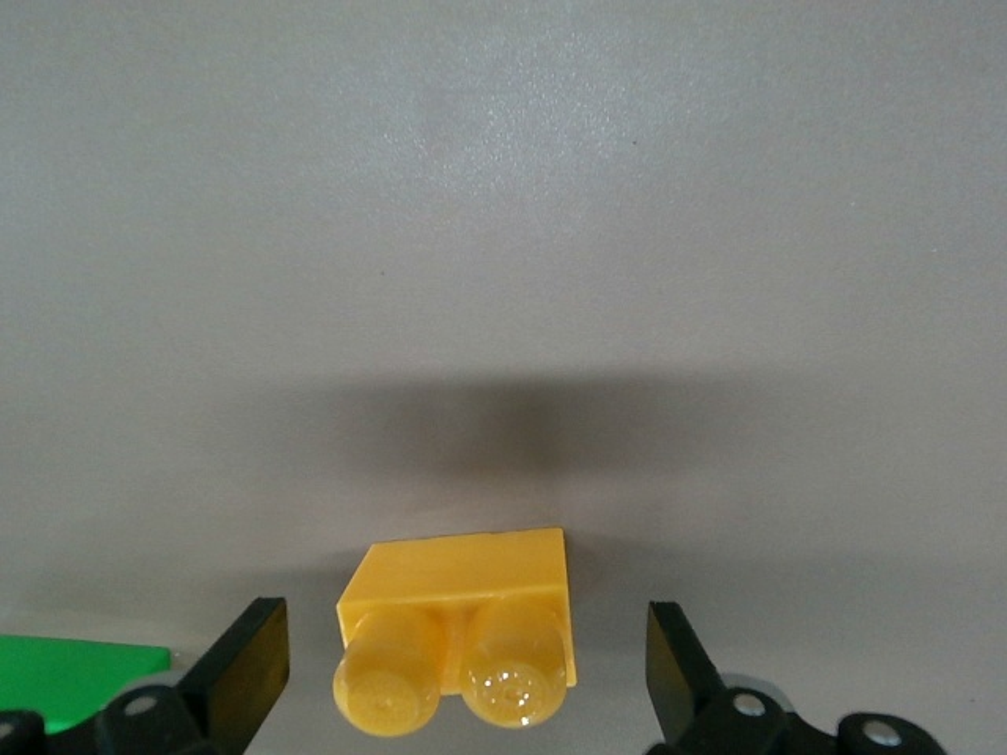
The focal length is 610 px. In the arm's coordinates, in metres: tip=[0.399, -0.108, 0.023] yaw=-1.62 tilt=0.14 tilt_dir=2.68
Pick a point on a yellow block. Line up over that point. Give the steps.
Yellow block: pixel (469, 581)
Where the gripper would land: (470, 614)
Gap right in the picture ~ 0.000 m
Gap up in the picture ~ 0.006 m
Picture right, in the arm's axes = (cos(yaw), sin(yaw)) = (cos(-1.62), sin(-1.62)) = (-0.049, -0.999)
Picture up, in the arm's axes = (-sin(yaw), cos(yaw)) = (0.999, -0.049)
Move = gap right * picture right + gap up * picture up = 0.000 * (-0.049, -0.999) + 0.006 * (0.999, -0.049) = (0.006, 0.000) m
Goal = tip + move = (0.399, -0.108) + (0.006, 0.000) = (0.405, -0.108) m
Length of the move = sqrt(0.006**2 + 0.000**2) = 0.006 m
Lined up to begin with (within 0.02 m)? 0.006 < 0.02, so yes
